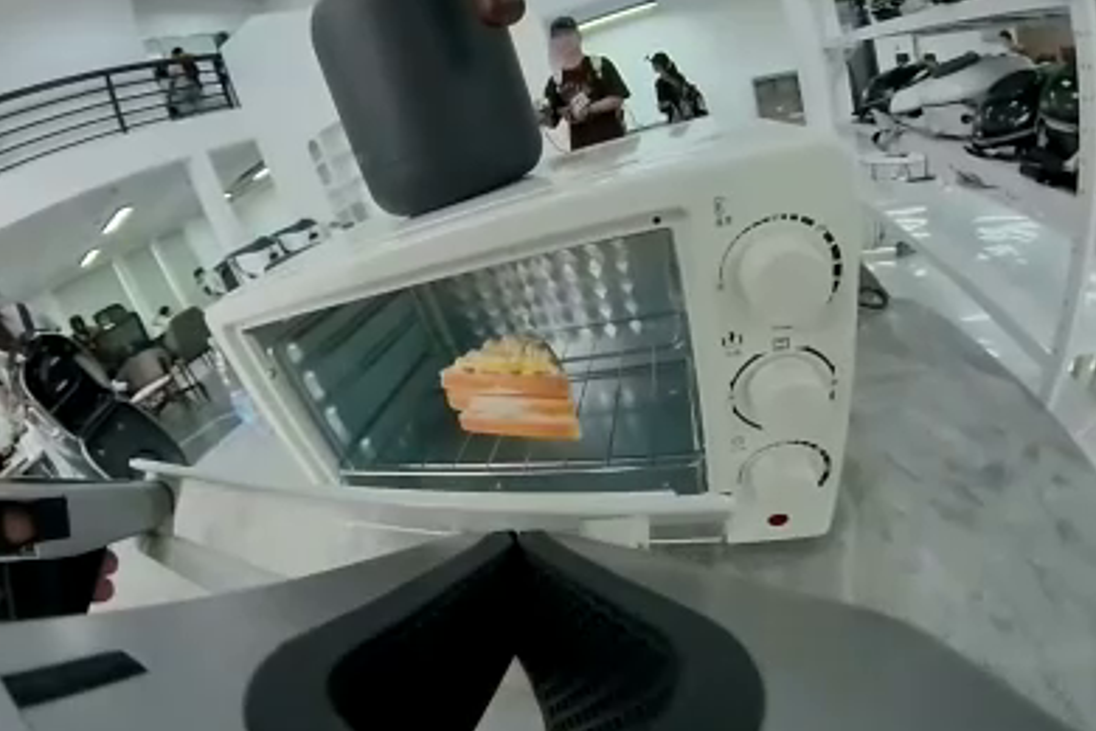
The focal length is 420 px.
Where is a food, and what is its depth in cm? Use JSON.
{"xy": [515, 392], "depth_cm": 30.4}
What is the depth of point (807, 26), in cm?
183.5
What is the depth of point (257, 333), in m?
0.307
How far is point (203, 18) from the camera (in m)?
3.826
